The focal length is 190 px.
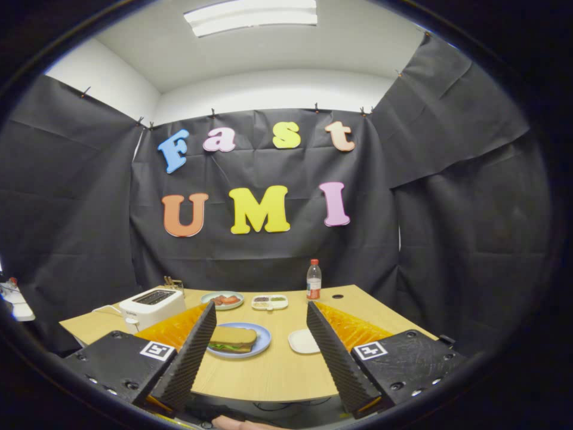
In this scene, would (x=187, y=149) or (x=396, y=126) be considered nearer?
(x=396, y=126)

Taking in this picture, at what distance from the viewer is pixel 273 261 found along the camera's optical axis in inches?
42.30

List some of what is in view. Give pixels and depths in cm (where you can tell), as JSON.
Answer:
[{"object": "pale green plate", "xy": [222, 300], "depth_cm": 73.5}, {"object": "blue plate", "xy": [261, 345], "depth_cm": 40.5}, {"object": "wooden worktop", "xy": [263, 376]}, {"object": "white divided tray", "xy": [270, 303], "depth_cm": 74.7}, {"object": "small white dish", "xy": [303, 341], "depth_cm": 43.5}, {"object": "finished sandwich", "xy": [233, 338], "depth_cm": 39.6}]

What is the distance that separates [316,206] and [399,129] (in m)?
0.801

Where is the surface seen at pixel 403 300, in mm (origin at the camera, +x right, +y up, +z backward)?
(763, -608, -925)

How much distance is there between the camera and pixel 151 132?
1.169 m

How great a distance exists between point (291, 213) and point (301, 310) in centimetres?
63.8

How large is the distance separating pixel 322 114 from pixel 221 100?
3.812 feet

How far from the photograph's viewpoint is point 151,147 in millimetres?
1137

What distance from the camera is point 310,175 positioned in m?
1.184

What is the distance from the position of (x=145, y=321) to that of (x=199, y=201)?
3.040ft

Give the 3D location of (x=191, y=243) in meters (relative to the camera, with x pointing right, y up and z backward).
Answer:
(-0.569, -0.199, -1.044)

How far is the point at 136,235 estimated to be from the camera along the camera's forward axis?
98.5 centimetres

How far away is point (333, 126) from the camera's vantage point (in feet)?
4.014

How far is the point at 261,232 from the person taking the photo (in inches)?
43.62

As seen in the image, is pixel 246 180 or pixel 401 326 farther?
pixel 246 180

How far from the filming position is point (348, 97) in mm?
1595
